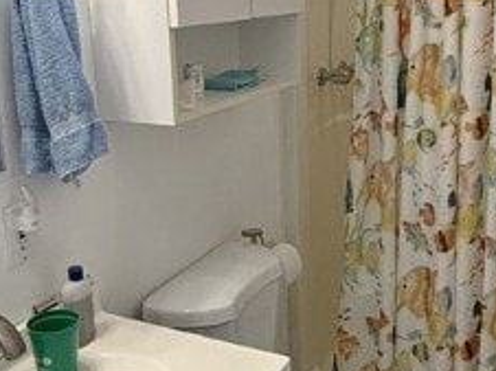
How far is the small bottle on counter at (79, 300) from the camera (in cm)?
133.0
